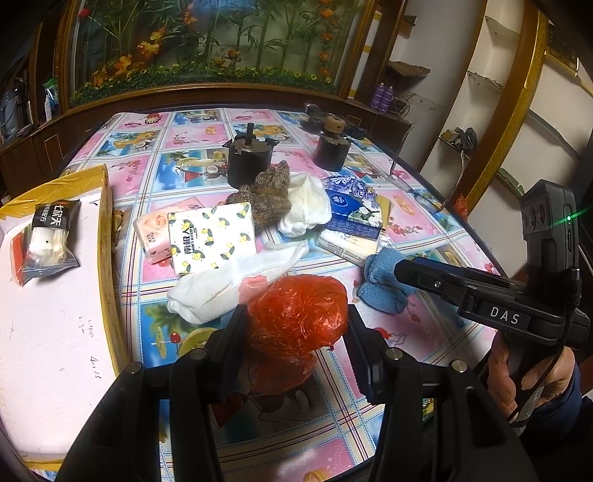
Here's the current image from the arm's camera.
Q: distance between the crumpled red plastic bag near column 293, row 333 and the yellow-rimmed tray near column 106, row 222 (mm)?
211 millimeters
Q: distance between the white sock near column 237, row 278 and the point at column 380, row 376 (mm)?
120 millimeters
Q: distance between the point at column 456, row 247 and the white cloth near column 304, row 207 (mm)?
289 millimeters
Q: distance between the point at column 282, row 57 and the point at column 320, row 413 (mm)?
1601 millimeters
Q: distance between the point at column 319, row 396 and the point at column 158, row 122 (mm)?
643 millimeters
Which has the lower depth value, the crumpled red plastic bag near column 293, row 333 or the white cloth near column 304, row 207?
the crumpled red plastic bag
